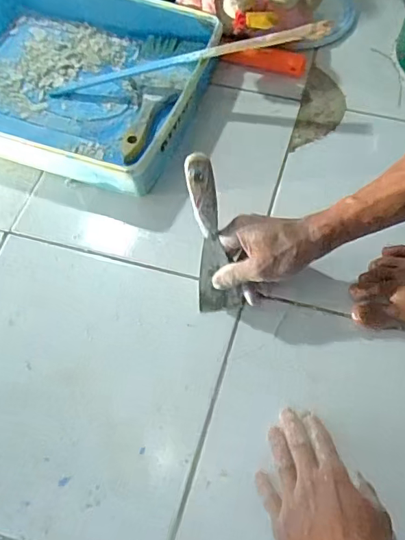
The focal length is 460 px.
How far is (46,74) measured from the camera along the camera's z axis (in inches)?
27.38

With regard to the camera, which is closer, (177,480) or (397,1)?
(177,480)

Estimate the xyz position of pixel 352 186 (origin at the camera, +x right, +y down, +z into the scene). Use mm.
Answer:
(199, -109, 591)

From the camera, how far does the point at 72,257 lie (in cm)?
56.9

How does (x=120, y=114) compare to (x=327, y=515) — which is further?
(x=120, y=114)

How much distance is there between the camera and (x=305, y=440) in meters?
0.41

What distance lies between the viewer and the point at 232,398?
0.48 meters

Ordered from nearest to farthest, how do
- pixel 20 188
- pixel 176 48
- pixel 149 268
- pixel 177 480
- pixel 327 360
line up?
pixel 177 480
pixel 327 360
pixel 149 268
pixel 20 188
pixel 176 48

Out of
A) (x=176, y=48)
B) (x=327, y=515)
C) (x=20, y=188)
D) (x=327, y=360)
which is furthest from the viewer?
(x=176, y=48)

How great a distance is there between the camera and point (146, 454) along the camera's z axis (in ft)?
1.51

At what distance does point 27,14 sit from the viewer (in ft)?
2.42

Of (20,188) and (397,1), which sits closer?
(20,188)

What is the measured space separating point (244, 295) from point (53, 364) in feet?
0.72

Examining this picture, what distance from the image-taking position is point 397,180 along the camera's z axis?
401mm

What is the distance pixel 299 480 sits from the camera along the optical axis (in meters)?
0.38

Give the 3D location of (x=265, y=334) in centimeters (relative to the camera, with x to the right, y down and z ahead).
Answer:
(7.2, 7.3, 50.7)

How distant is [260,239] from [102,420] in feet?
0.81

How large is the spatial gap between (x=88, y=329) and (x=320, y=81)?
1.522 ft

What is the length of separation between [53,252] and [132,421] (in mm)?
226

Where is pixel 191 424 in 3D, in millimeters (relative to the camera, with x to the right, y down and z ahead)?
(-9, 159, 472)

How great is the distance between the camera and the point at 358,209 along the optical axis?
42.0 centimetres

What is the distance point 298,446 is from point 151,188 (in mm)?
349

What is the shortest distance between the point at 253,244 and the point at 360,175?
0.747ft
